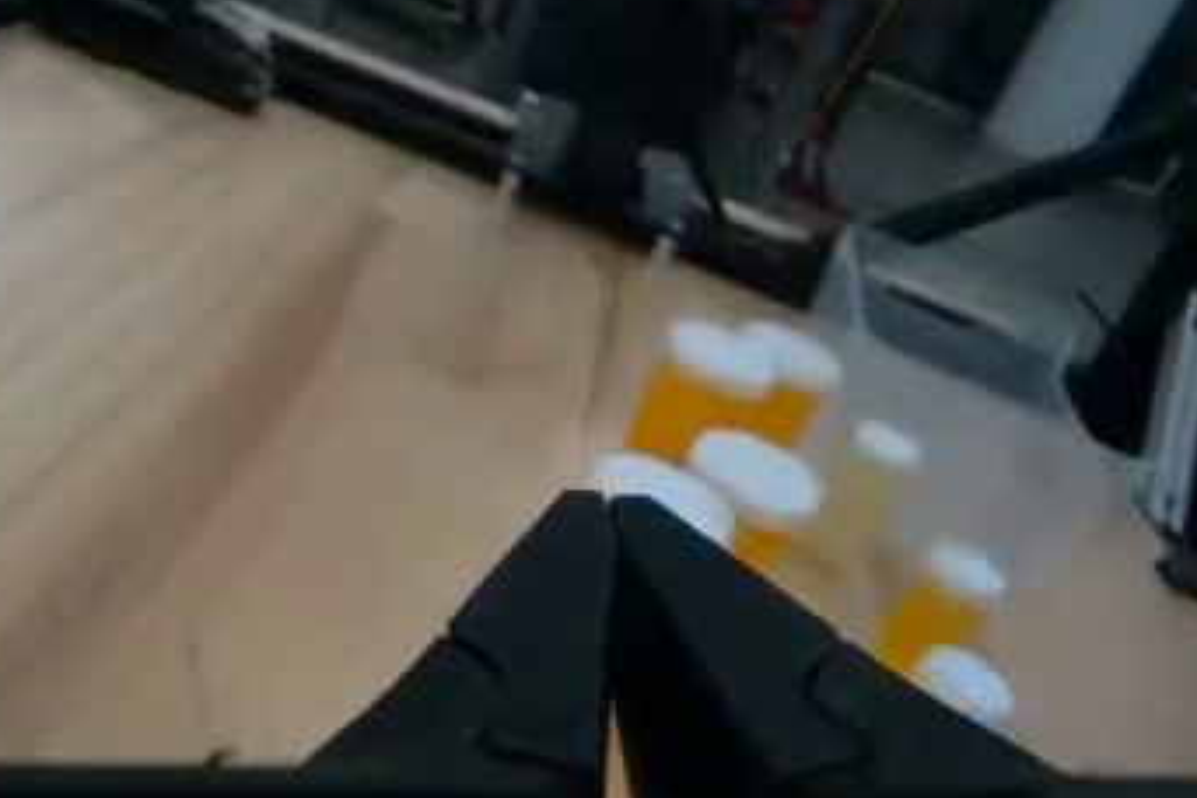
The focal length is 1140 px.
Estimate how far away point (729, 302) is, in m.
0.71
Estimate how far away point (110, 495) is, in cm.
35.3
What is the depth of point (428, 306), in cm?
55.1
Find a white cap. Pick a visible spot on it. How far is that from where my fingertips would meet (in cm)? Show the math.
Where the fingertips would meet: pixel (623, 559), depth ≈ 11.0 cm
White cap: pixel (764, 477), depth ≈ 37.8 cm
Ahead = object depth − fingertip depth = 37.8 − 11.0 = 26.8 cm
Right of the fingertips ≈ 7.2 cm
Down from the fingertips ≈ 2.0 cm
Distance = √(ahead² + right² + down²) = √(26.8² + 7.2² + 2.0²) = 27.8 cm
